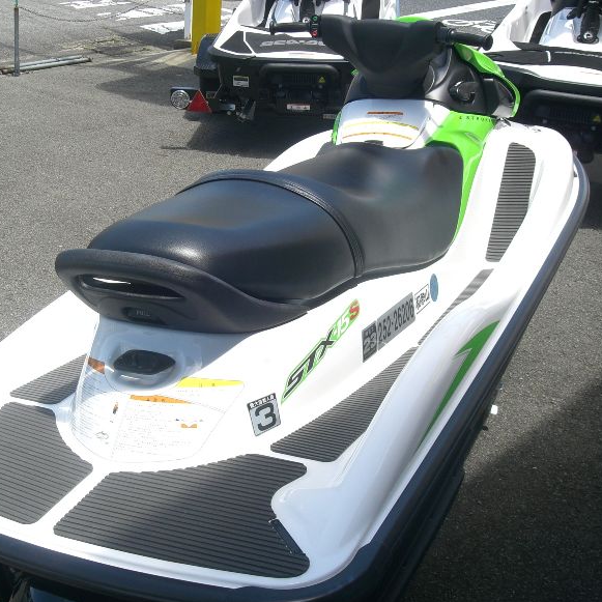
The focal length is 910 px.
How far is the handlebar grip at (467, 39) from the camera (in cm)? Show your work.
Endpoints: (442, 33), (492, 43)
Real size: about 14.2 cm
Size in pixels = sqrt((492 - 442)^2 + (43 - 33)^2) = 51 px
Distance = focal length * real size / size in pixels = 910 * 14.2 / 51 = 253.4 cm
